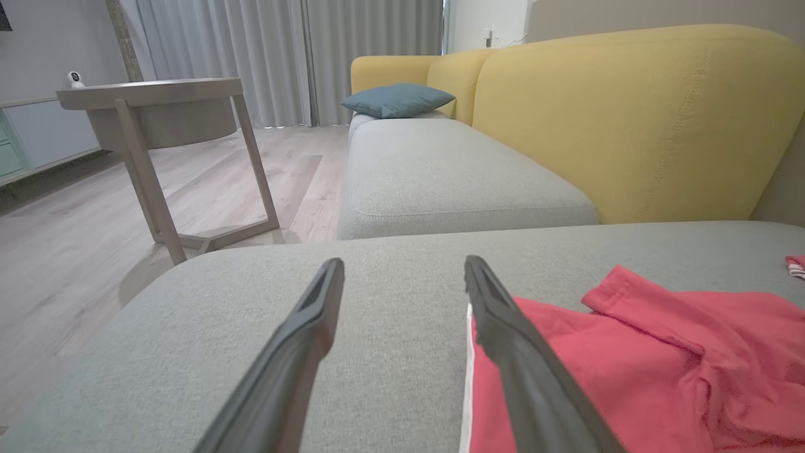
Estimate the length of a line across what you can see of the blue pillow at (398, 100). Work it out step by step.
Physical size ≈ 65.4 cm
Edge pixels: (341, 102), (453, 99)
Size in the image = sqrt((453 - 341)^2 + (102 - 99)^2) = 112 px
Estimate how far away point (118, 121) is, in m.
0.726
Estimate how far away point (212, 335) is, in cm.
28.2
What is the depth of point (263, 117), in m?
3.456
